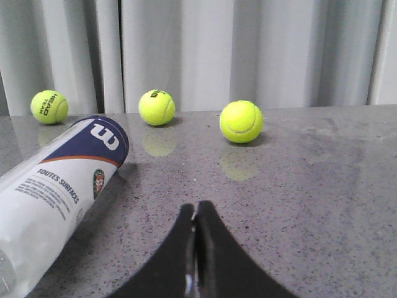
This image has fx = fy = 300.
The forward distance from the fingertips along the approach axis to the can at pixel (59, 187) is 11.3 cm.
Compared with the fingertips, the can at pixel (59, 187) sits off to the side by 11.1 cm left.
